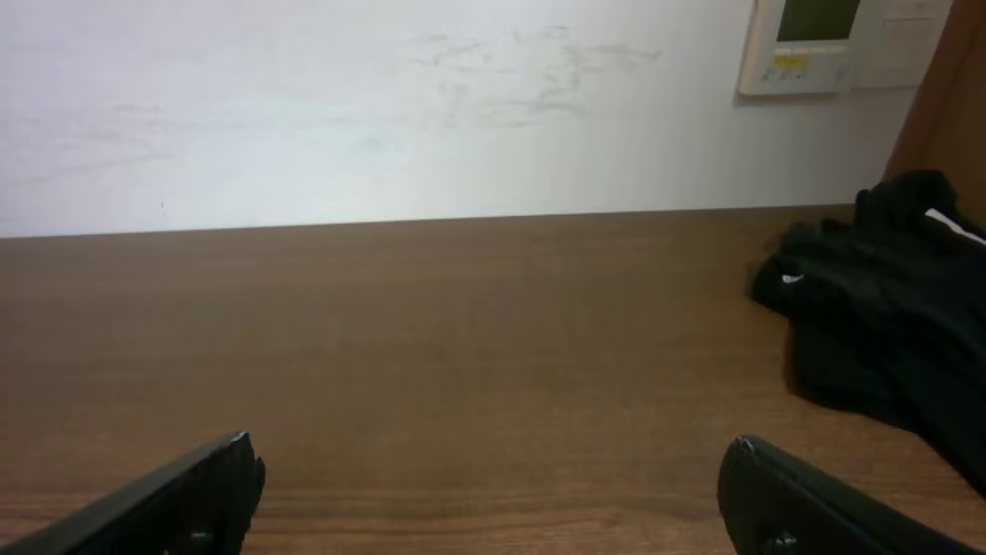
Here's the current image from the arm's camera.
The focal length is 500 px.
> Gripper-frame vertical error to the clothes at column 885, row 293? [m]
down by 0.105 metres
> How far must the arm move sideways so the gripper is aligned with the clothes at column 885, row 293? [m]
right by 0.314 metres
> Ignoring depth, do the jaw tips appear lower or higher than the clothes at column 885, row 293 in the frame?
lower
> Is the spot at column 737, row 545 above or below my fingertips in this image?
below
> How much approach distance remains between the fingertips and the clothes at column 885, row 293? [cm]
around 28.4 centimetres
